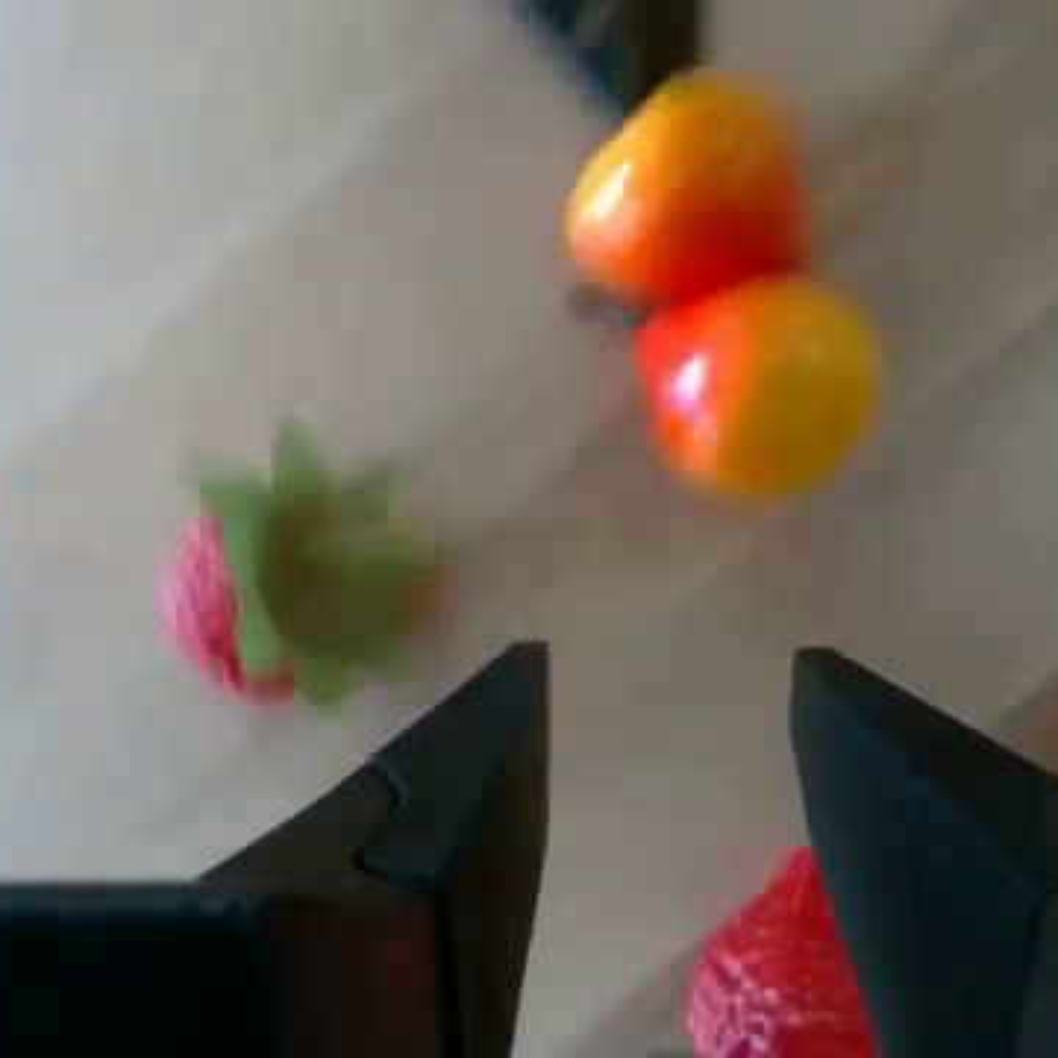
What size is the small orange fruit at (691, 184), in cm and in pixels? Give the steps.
Actual size: about 3.3 cm
Edges: (564, 218), (792, 158)
Size in pixels = sqrt((792 - 564)^2 + (218 - 158)^2) = 236 px
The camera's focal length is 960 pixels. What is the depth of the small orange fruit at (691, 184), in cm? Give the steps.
Depth = focal length * actual size / size in pixels = 960 * 3.3 / 236 = 13.4 cm
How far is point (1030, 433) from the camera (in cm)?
14.4
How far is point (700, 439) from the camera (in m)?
0.128
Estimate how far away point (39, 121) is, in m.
0.165
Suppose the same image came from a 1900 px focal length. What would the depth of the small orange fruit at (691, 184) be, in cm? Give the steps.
Depth = focal length * actual size / size in pixels = 1900 * 3.3 / 236 = 26.6 cm
